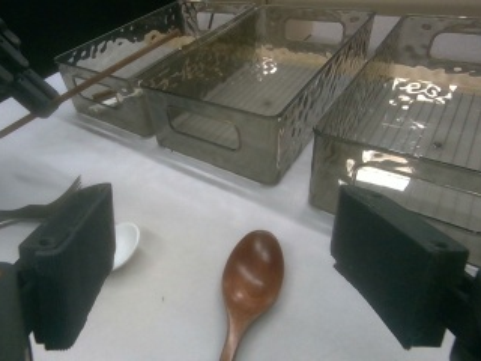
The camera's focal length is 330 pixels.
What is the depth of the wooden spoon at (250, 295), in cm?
21.8
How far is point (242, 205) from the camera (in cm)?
29.4
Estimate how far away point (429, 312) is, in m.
0.069
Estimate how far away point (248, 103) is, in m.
0.416
